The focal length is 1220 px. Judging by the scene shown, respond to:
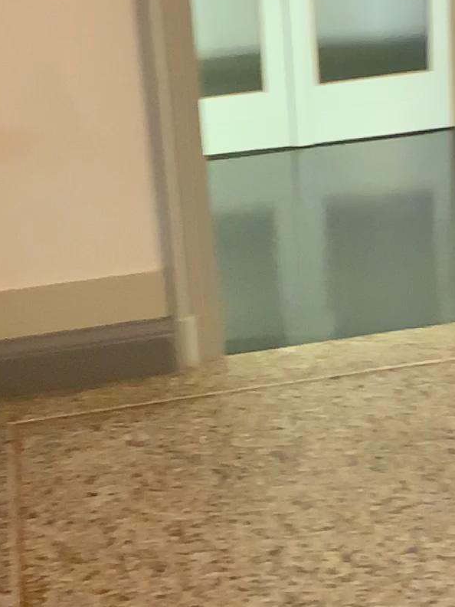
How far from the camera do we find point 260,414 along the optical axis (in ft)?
11.9

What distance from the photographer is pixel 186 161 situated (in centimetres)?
386

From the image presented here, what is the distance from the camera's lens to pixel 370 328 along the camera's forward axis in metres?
4.28

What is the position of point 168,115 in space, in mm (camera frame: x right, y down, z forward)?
(-184, -587, 3786)

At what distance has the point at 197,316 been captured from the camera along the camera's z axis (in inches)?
158

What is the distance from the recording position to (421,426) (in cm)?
348

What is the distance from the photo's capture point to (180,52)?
12.4 ft

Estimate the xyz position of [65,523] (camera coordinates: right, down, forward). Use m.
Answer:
(-0.41, 0.56, 3.10)

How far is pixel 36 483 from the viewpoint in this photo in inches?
131

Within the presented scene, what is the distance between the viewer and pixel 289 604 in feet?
8.86

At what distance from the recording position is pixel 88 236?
3859mm
